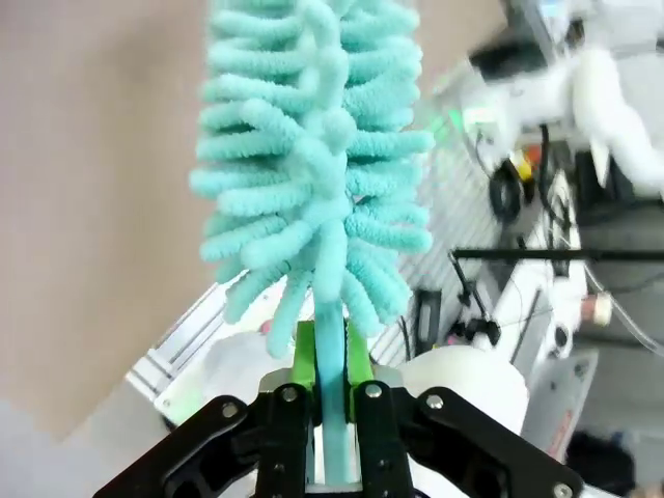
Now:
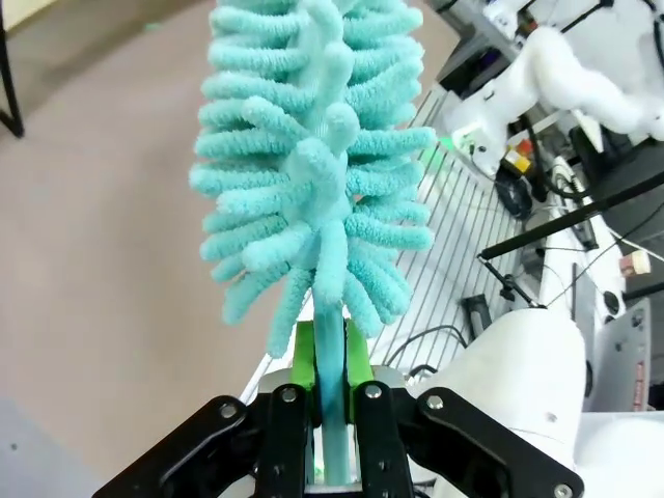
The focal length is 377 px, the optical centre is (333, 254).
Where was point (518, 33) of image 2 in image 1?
[565, 40]
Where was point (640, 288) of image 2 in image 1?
[593, 333]
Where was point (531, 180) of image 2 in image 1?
[525, 184]
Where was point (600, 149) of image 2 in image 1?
[602, 184]
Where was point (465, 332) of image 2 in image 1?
[410, 321]
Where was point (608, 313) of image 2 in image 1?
[554, 346]
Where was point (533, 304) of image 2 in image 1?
[486, 317]
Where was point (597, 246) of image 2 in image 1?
[567, 277]
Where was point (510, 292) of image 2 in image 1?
[468, 297]
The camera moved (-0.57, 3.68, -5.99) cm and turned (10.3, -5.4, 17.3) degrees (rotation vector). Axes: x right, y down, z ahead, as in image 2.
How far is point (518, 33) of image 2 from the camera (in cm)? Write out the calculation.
Match in image 1: (565, 40)
Lens distortion: too large to triangulate
Estimated depth ~ 161.8 cm
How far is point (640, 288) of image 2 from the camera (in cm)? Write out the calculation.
Match in image 1: (593, 333)
Lens distortion: too large to triangulate
Estimated depth ~ 108.1 cm
